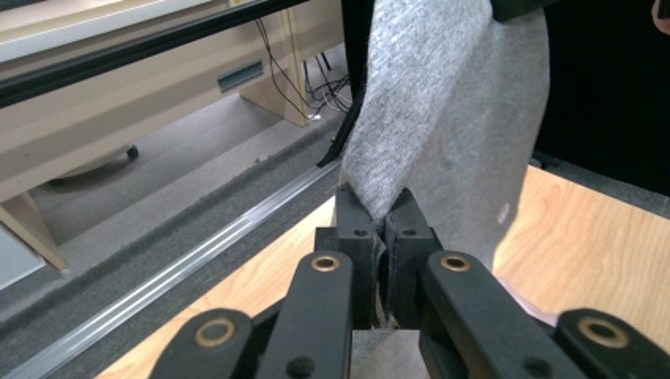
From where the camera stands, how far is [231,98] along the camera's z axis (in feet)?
6.506

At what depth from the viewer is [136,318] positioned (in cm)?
105.1

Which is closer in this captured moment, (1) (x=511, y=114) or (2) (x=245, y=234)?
(1) (x=511, y=114)

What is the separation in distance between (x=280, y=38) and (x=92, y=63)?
33.39 inches

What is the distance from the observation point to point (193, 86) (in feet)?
4.122

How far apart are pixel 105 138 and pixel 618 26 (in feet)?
5.179

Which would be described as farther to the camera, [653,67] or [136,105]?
[136,105]

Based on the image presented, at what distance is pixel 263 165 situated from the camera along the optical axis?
5.032 feet

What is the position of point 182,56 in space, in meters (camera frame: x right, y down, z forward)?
(-0.529, -0.462, 1.179)

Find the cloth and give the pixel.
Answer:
(441,119)

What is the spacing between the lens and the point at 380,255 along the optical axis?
0.301 ft

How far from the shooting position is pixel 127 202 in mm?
1410

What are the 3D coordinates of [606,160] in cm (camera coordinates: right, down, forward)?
(94.9, -10.3, 119.3)

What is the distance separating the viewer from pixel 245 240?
1.241 metres

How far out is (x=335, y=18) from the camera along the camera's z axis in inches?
63.03

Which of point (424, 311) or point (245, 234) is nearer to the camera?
point (424, 311)

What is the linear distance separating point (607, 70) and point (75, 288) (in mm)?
1832

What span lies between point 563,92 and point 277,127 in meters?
1.226
